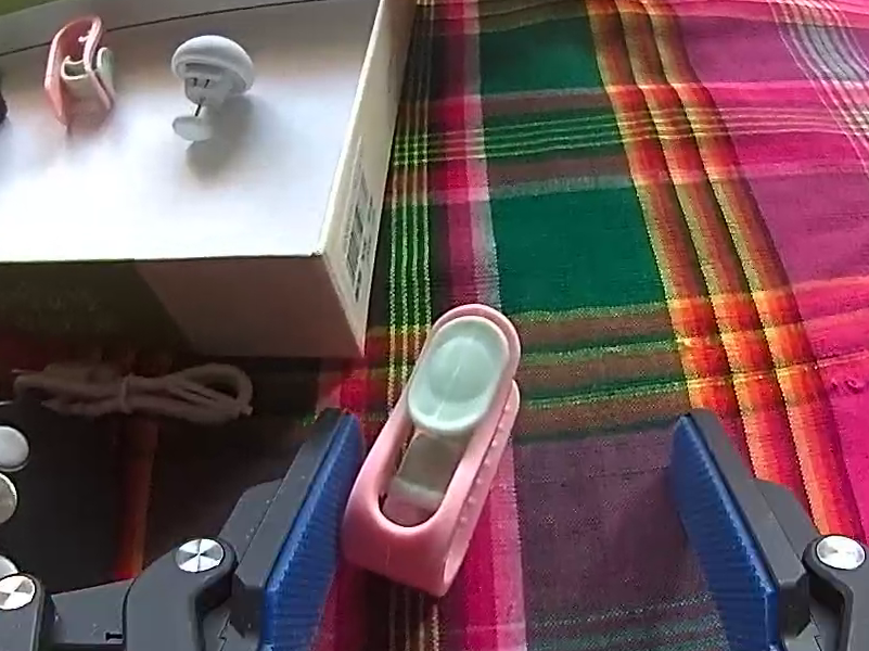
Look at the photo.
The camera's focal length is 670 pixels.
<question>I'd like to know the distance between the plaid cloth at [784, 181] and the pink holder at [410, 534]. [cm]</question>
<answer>12.9 cm.</answer>
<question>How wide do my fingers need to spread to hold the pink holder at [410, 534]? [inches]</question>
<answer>0.8 in.</answer>
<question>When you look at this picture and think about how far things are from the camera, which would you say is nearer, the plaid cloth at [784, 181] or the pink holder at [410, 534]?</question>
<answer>The pink holder.</answer>
